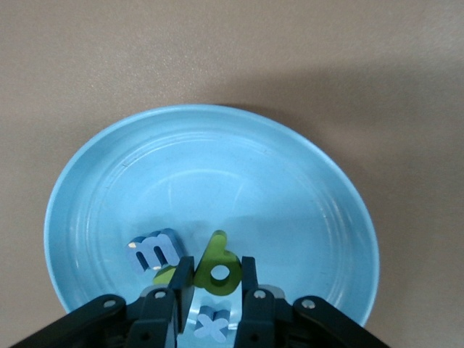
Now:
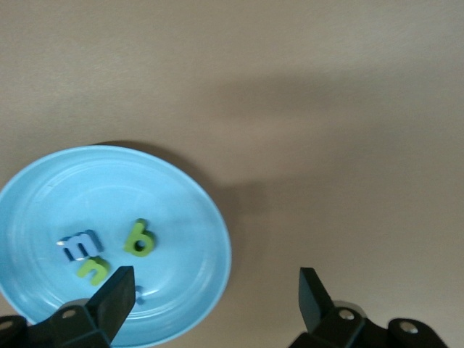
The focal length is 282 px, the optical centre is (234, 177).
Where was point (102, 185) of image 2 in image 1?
[192, 169]
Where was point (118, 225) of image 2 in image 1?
[208, 226]
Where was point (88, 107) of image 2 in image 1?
[181, 54]
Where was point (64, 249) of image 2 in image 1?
[137, 254]
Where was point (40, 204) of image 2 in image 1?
[111, 190]
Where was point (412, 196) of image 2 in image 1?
out of view
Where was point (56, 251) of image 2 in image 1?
[127, 255]
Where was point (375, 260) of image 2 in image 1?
out of view
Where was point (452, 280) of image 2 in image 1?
out of view
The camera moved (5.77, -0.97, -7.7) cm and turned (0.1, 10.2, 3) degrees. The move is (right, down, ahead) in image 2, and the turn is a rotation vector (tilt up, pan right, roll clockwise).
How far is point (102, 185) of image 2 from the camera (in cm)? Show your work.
In image 1: (192, 169)
Lens distortion: small
With the camera's turn undone = (192, 169) rotated by (-0.1, -10.2, -3) degrees = (138, 173)
Disparity in x = 138 - 102 = 36 px
Pixels from centre = 138 - 234 = -96 px
Depth = (focal length × move right - pixels from centre × move ahead) / disparity = (282 × 5.77 - (-96) × (-7.7)) / 36 = (1627.14 - 739.2) / 36 = 887.94 / 36 = 24.7 cm
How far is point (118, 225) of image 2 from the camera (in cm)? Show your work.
In image 1: (208, 226)
Lens distortion: small
With the camera's turn undone = (208, 226) rotated by (-0.1, -10.2, -3) degrees = (159, 231)
Disparity in x = 159 - 118 = 41 px
Pixels from centre = 159 - 234 = -75 px
Depth = (focal length × move right - pixels from centre × move ahead) / disparity = (282 × 5.77 - (-75) × (-7.7)) / 41 = (1627.14 - 577.5) / 41 = 1049.64 / 41 = 25.6 cm
